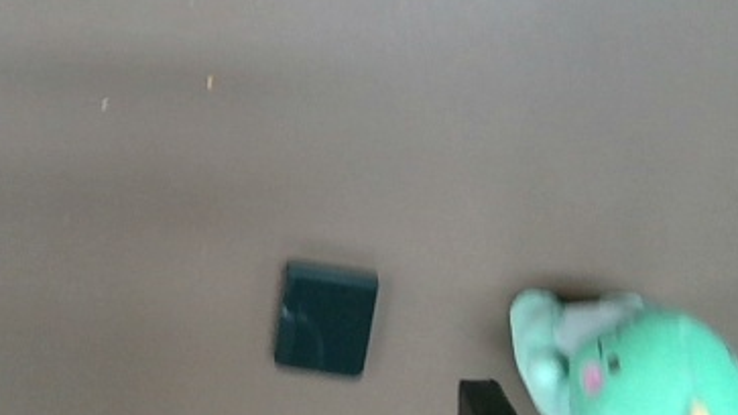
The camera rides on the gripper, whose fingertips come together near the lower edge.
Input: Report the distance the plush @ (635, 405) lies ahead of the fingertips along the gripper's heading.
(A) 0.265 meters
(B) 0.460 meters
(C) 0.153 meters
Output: (A)
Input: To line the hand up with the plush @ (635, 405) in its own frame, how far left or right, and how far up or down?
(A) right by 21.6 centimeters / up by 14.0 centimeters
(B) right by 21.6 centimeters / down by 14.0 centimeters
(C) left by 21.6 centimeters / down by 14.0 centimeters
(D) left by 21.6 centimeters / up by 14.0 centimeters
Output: (B)
